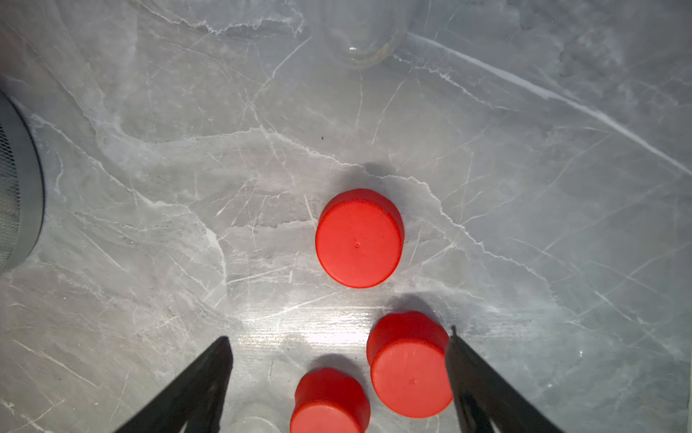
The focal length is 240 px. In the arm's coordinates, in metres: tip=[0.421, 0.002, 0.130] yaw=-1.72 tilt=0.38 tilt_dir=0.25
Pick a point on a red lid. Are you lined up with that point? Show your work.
Red lid: pixel (359, 238)
Going straight down, the gripper lands at: (358, 269)
Offset right in the picture ≈ 0.001 m
Offset up in the picture ≈ 0.022 m
Picture right, in the arm's axes = (cos(yaw), sin(yaw)) = (cos(-1.72), sin(-1.72)) = (-0.149, -0.989)
Picture up, in the arm's axes = (-sin(yaw), cos(yaw)) = (0.989, -0.149)
Move = offset right × picture right + offset up × picture up = 0.001 × (-0.149, -0.989) + 0.022 × (0.989, -0.149) = (0.022, -0.004) m
Goal = tip + move = (0.421, 0.002) + (0.022, -0.004) = (0.443, -0.002) m
Distance to move = √(0.022² + (-0.004)²) = 0.022 m
Lined up (within 0.02 m)? 0.022 ≥ 0.02, so no
